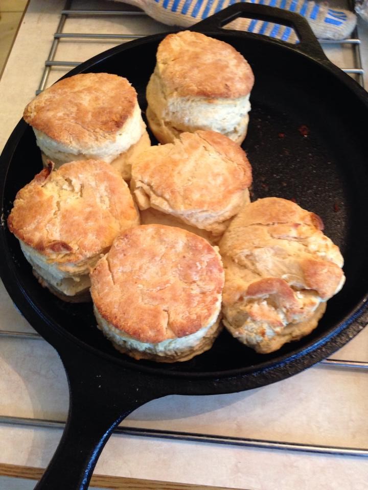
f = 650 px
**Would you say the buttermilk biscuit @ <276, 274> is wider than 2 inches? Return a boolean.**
true

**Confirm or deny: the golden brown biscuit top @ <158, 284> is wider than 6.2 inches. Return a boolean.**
false

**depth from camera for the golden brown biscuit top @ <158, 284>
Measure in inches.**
That's 12.9 inches.

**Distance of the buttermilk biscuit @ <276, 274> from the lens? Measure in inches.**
13.1 inches, roughly.

